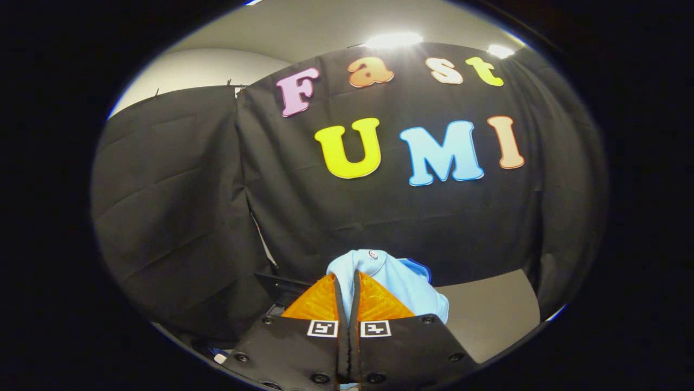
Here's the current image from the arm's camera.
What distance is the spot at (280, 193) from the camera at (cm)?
I'd say 90.2 cm.

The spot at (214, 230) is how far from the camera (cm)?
About 72.5 cm from the camera.

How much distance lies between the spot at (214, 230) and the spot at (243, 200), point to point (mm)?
Roughly 261 mm.

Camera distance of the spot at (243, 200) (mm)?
About 873 mm from the camera.

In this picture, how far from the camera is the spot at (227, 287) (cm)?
Roughly 71.3 cm.

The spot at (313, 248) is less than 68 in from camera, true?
Yes.

